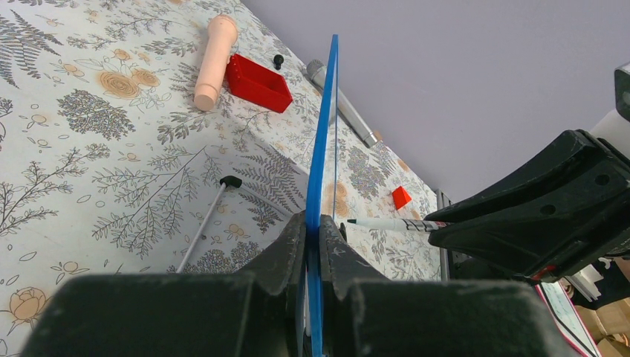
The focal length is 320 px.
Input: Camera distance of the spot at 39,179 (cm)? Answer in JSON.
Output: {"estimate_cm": 23.3}
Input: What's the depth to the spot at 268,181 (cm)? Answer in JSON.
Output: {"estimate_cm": 40.8}
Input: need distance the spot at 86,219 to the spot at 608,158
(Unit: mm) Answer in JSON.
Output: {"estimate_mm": 365}
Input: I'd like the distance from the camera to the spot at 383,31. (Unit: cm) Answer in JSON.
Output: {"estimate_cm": 72.1}
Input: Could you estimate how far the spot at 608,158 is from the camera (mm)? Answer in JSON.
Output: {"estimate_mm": 203}
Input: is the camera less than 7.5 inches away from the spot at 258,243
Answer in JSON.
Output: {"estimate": false}
